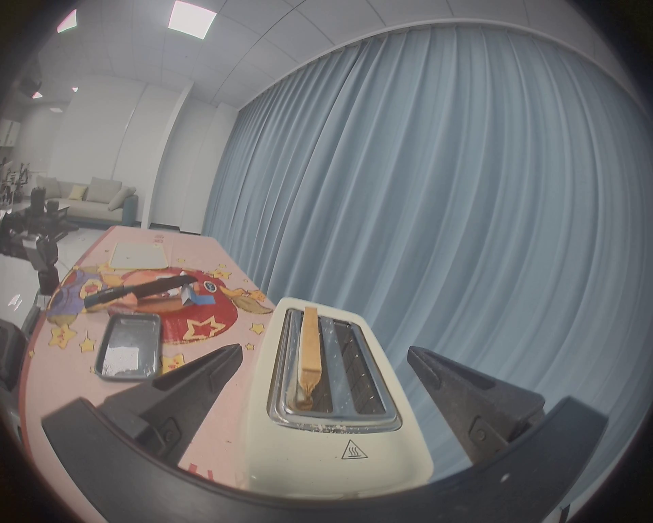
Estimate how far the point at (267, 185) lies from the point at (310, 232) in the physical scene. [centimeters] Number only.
84.1

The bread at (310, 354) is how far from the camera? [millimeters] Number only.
111

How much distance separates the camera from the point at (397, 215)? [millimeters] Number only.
769

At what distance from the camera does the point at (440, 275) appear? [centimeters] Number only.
62.2

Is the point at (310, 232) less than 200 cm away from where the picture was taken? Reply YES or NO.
YES.

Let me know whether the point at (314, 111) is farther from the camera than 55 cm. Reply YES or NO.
YES.

